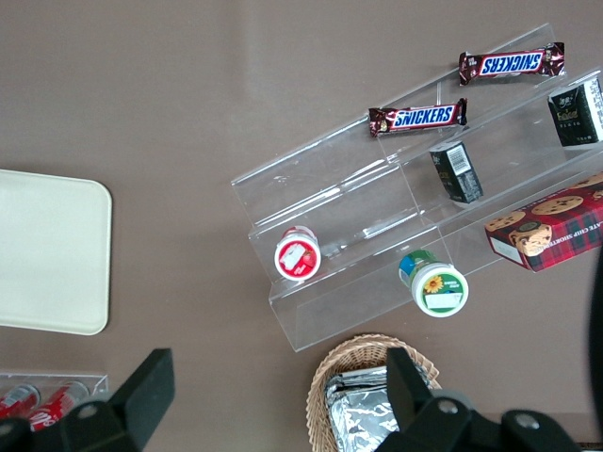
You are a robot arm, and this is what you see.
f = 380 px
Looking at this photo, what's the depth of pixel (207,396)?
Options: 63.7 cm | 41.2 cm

63.7 cm

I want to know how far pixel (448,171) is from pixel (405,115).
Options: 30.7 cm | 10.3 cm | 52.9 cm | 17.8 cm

10.3 cm

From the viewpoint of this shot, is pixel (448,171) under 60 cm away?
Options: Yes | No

Yes

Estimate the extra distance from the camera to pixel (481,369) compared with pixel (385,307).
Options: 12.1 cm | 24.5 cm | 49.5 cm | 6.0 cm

12.1 cm

